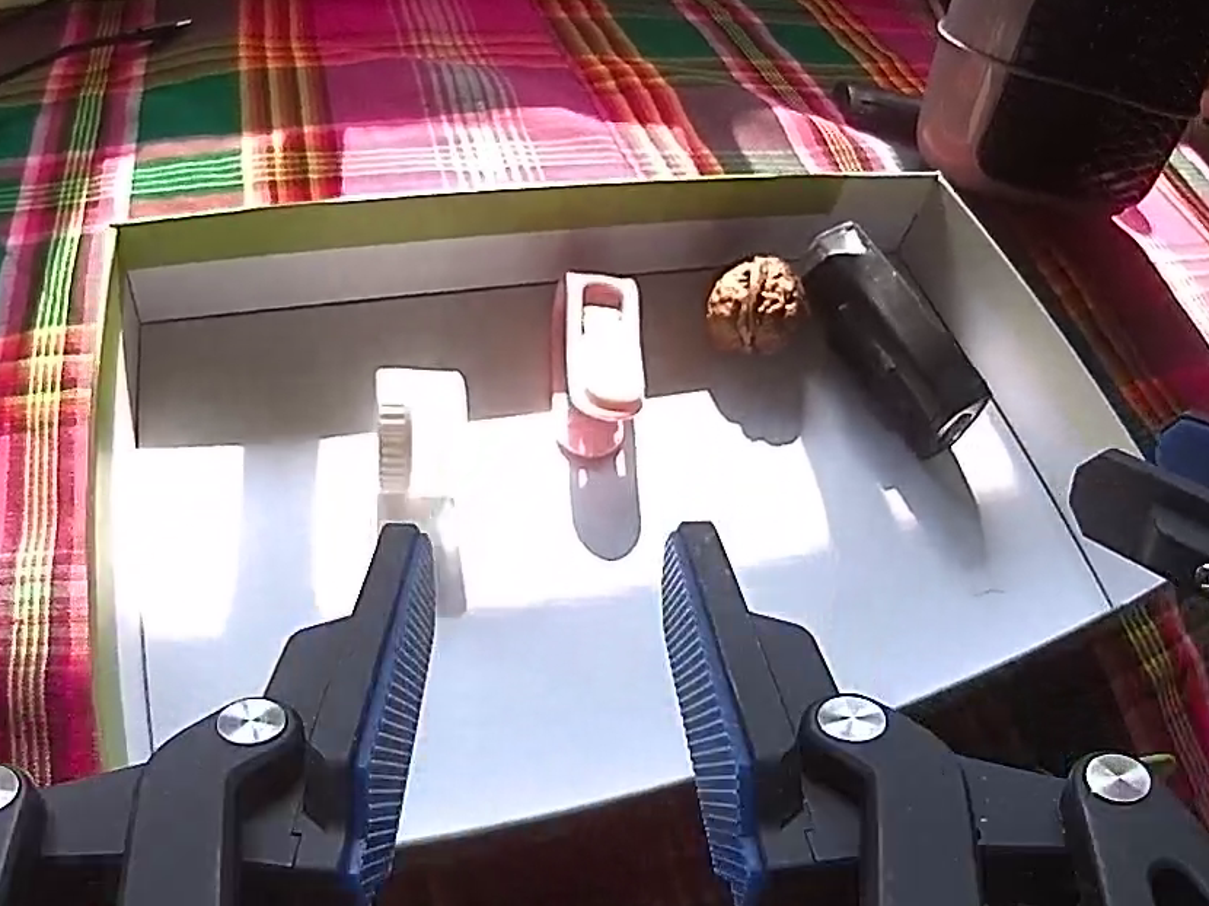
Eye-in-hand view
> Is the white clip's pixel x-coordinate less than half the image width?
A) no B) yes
B)
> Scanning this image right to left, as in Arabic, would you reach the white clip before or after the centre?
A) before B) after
B)
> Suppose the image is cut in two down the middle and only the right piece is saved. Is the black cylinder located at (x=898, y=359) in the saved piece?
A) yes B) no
A)
